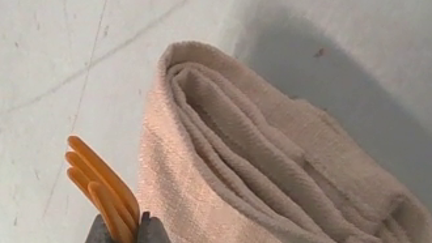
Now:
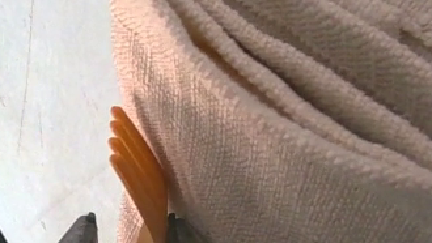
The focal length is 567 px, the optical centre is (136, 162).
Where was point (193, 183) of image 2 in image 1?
[184, 239]
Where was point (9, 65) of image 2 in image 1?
[49, 148]
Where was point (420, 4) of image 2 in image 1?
[314, 149]
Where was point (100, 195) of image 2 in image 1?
out of view
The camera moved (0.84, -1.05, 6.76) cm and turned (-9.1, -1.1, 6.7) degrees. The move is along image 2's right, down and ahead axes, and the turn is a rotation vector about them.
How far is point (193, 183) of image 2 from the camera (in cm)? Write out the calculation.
Match in image 1: (184, 239)
Lens distortion: small
Without the rotation = (184, 239) rotated by (9.1, 1.1, -6.7) degrees = (198, 142)
Parallax in y = 142 - 183 = -41 px
Pixels from centre = 142 - 162 = -20 px
Depth = (focal length × move down - pixels from centre × move ahead) / parallax = (567 × (-1.05) - (-20) × 6.76) / (-41) = (-595.35 - (-135.2)) / (-41) = -460.15 / (-41) = 11.2 cm
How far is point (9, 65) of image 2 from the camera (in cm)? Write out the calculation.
Match in image 1: (49, 148)
Lens distortion: small
Without the rotation = (49, 148) rotated by (9.1, 1.1, -6.7) degrees = (53, 67)
Parallax in x = 53 - 9 = 44 px
Pixels from centre = 53 - 136 = -83 px
Depth = (focal length × move right - pixels from centre × move ahead) / parallax = (567 × 0.84 - (-83) × 6.76) / 44 = (476.28 - (-561.08)) / 44 = 1037.36 / 44 = 23.6 cm
